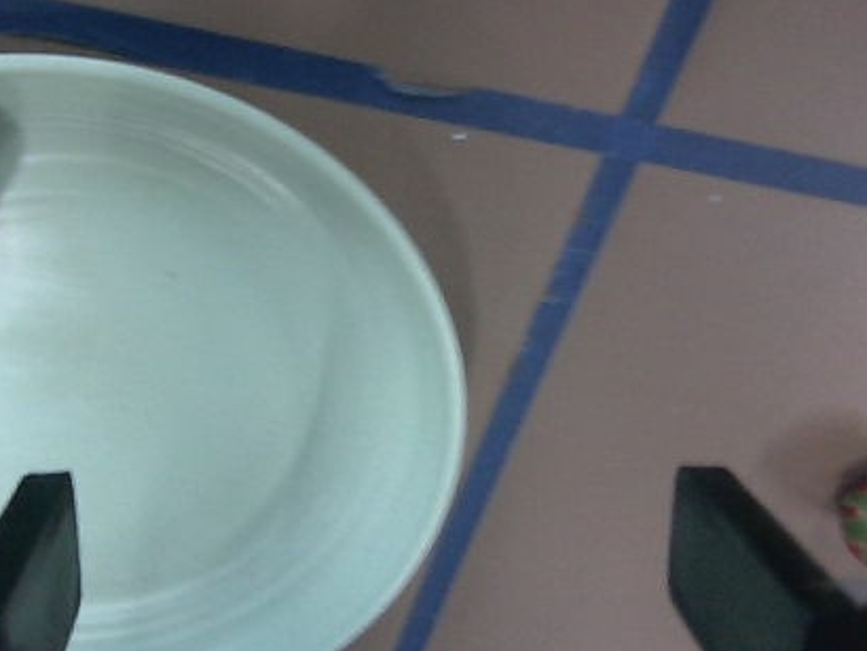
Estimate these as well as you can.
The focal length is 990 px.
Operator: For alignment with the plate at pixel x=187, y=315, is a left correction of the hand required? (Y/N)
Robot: Y
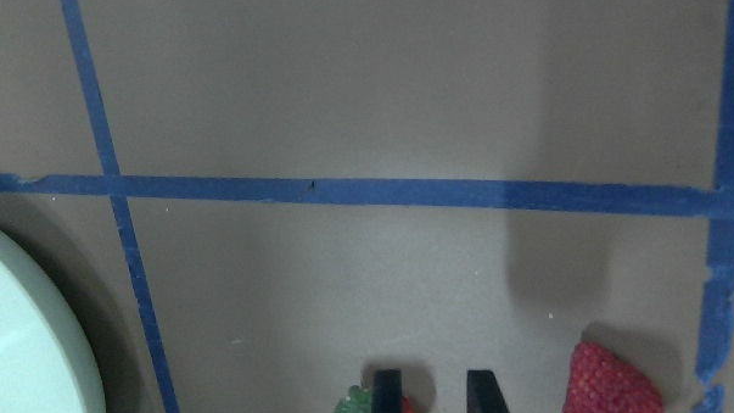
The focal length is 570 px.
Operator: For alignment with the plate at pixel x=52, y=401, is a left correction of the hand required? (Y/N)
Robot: Y
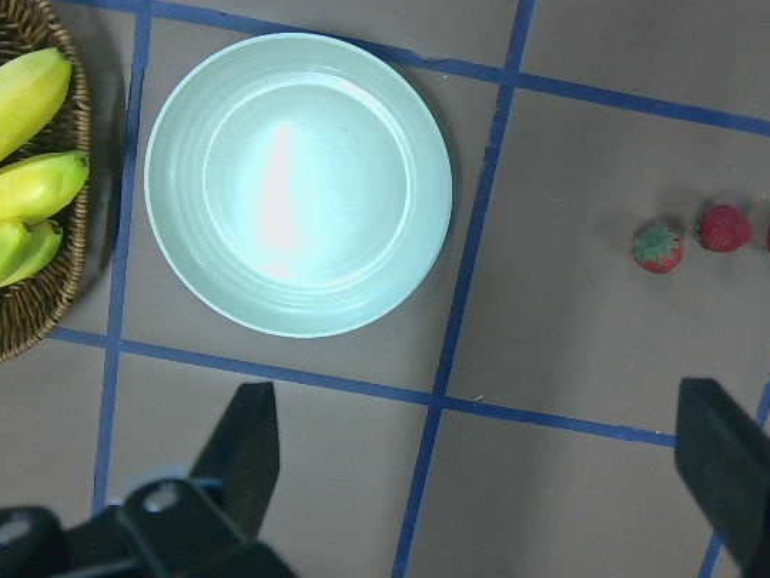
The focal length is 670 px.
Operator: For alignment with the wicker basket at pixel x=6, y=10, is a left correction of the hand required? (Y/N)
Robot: Y
